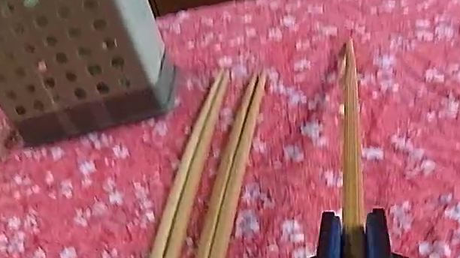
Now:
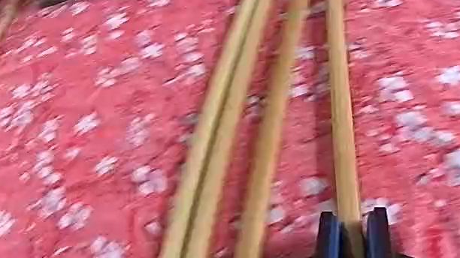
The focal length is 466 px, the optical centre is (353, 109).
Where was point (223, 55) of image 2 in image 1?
[168, 204]
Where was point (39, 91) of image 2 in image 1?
[28, 225]
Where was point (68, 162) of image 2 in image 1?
out of view
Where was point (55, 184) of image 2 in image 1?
out of view
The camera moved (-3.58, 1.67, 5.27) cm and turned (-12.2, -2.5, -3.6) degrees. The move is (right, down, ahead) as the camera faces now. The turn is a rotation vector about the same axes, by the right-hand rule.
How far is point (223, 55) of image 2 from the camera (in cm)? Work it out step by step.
Same point in image 1: (168, 204)
Lens distortion: too large to triangulate
Depth by eye ≈ 18.2 cm
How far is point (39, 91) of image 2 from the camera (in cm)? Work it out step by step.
Same point in image 1: (28, 225)
Lens distortion: too large to triangulate
Depth by eye ≈ 19.0 cm
